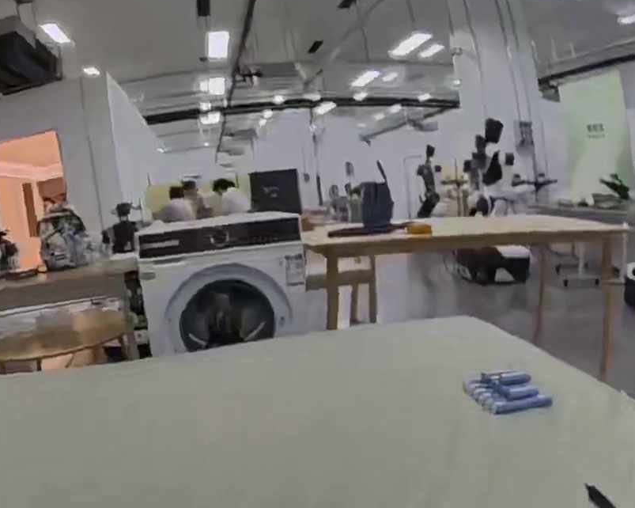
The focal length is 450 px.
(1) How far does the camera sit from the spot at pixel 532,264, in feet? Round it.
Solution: 16 ft
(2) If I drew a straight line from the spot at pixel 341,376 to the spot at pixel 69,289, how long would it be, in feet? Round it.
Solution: 4 ft
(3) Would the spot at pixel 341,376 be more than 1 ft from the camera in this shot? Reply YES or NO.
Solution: YES
